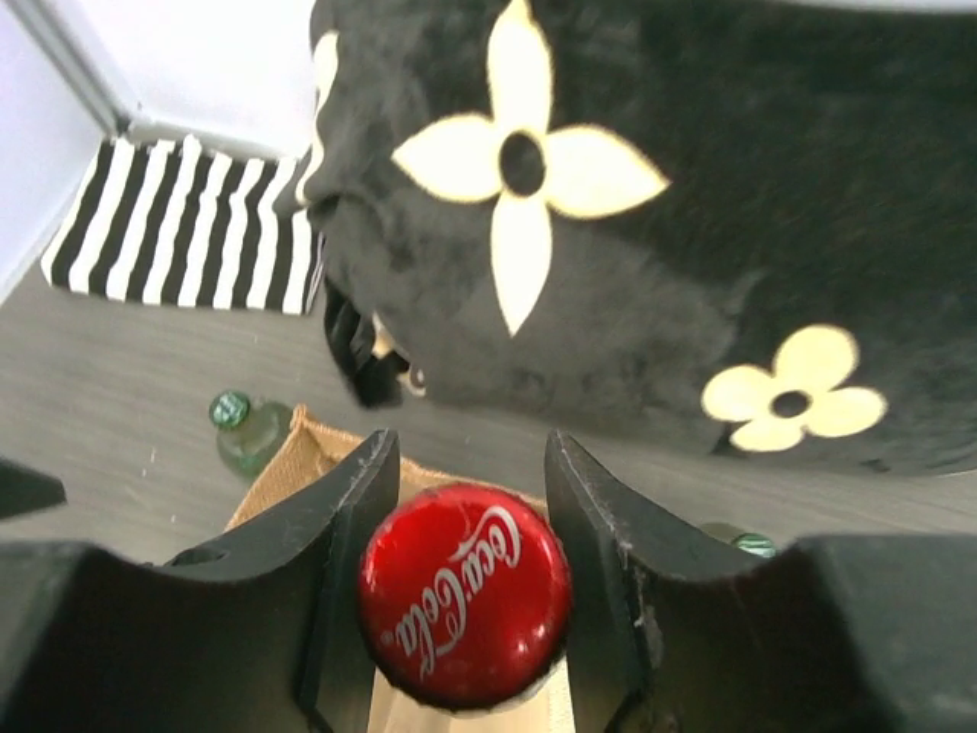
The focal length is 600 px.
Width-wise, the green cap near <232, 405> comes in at 3 centimetres.
